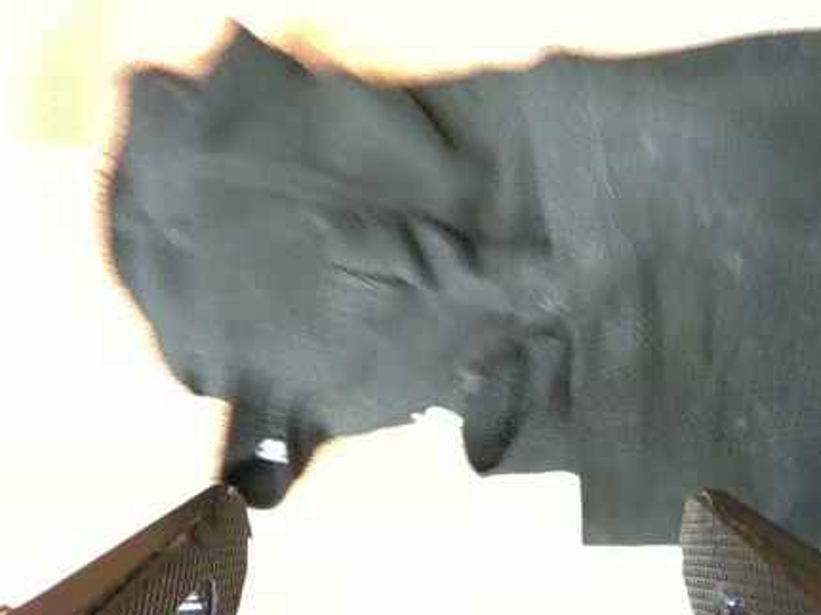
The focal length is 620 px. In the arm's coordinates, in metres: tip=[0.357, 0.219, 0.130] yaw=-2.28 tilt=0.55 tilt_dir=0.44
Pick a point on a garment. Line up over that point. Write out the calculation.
Garment: at (703, 259)
Spot straight below the gripper: (652, 333)
Gap right in the image ≈ 0.012 m
Gap up in the image ≈ 0.023 m
Image right, in the arm's axes = (cos(yaw), sin(yaw)) = (cos(-2.28), sin(-2.28)) = (-0.651, -0.759)
Image up, in the arm's axes = (-sin(yaw), cos(yaw)) = (0.759, -0.651)
Move = gap right · image right + gap up · image up = 0.012 · (-0.651, -0.759) + 0.023 · (0.759, -0.651) = (0.010, -0.024) m
Target = tip + move = (0.357, 0.219) + (0.010, -0.024) = (0.367, 0.195) m
Length of the move = √(0.010² + (-0.024)²) = 0.026 m
Lined up before the move (within 0.02 m)? 0.026 ≥ 0.02, so no
